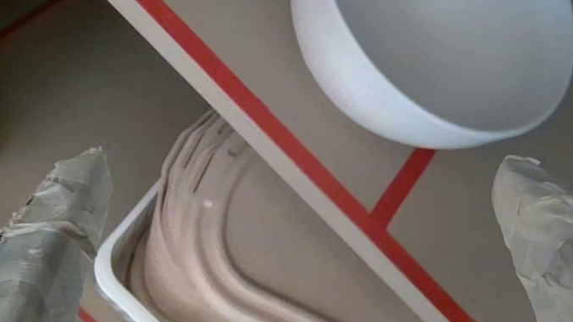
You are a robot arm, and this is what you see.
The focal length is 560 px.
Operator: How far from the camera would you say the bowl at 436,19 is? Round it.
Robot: Its depth is about 0.25 meters.
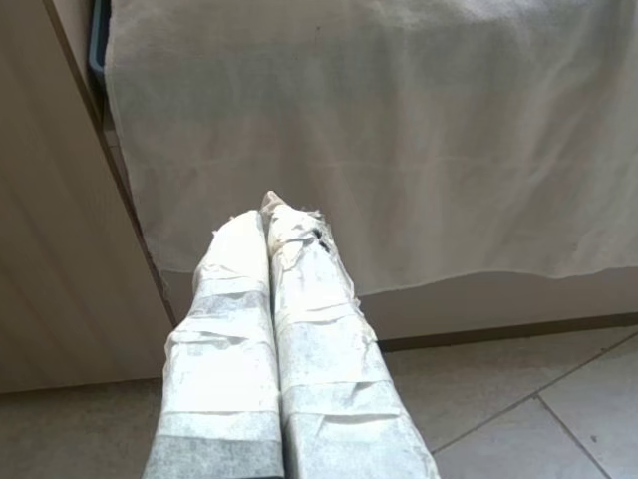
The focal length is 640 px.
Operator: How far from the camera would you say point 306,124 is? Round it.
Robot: Its depth is about 0.43 meters.
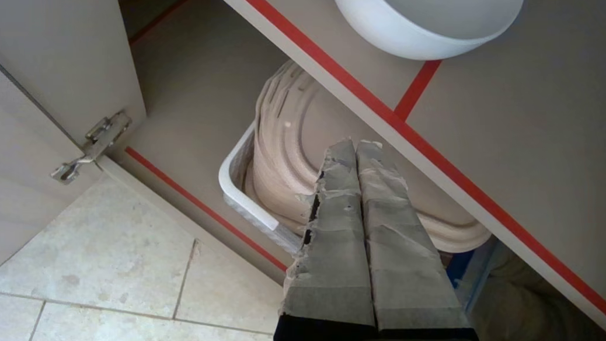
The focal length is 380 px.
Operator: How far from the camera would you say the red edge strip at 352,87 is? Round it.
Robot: Its depth is about 0.23 meters.
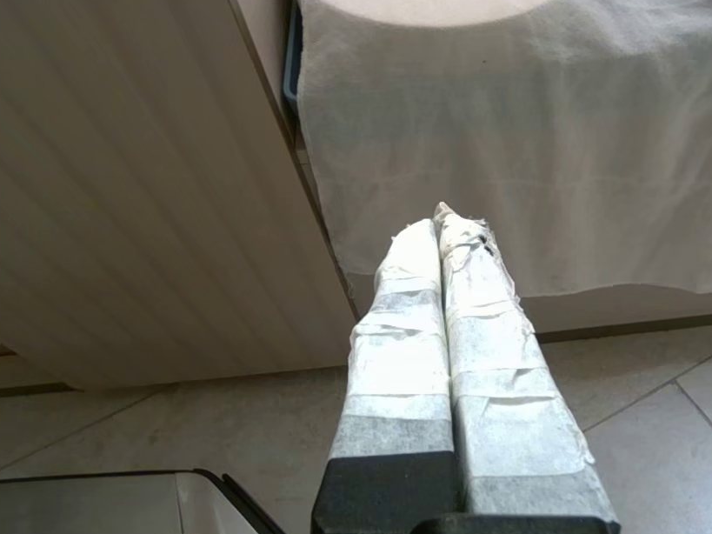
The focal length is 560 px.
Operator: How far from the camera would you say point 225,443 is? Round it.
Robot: Its depth is about 0.75 meters.
